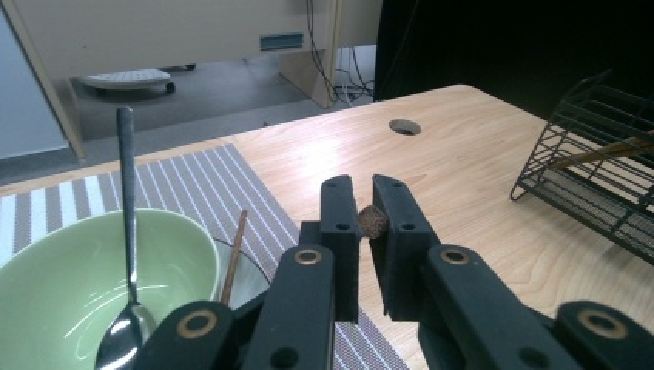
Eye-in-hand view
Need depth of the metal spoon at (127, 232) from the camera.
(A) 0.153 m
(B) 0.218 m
(B)
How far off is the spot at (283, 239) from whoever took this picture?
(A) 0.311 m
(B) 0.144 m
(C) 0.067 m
(A)
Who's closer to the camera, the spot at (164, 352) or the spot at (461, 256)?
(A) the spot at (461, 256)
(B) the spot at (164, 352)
(B)
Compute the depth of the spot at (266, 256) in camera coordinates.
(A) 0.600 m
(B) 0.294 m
(B)
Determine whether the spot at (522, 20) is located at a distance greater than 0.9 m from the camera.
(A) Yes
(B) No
(A)
